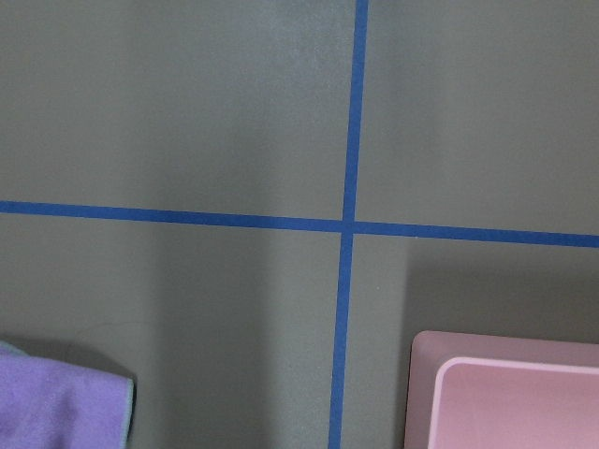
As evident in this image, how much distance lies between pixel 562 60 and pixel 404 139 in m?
0.145

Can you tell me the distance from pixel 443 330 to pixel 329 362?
0.097 meters

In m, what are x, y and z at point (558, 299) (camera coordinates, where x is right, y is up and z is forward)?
(0.211, -0.063, 0.354)

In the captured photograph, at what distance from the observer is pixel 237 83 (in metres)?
0.363

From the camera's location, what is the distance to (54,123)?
36.8 cm

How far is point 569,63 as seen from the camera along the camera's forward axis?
354 mm

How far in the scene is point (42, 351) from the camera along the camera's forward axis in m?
0.371

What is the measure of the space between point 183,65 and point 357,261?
0.220 meters

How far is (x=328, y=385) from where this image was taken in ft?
1.180

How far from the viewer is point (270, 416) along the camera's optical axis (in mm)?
361

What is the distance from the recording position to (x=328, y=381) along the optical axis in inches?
14.15

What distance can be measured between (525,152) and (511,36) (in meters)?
0.096

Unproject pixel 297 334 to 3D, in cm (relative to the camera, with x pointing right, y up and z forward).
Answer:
(-0.3, -9.3, 36.1)

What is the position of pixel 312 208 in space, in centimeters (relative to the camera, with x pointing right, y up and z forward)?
(1.0, 1.3, 36.1)

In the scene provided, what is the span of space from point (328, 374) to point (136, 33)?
0.330 meters

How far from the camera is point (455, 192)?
35.7 cm

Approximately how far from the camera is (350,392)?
1.177 ft

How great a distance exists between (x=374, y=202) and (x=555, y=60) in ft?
0.619
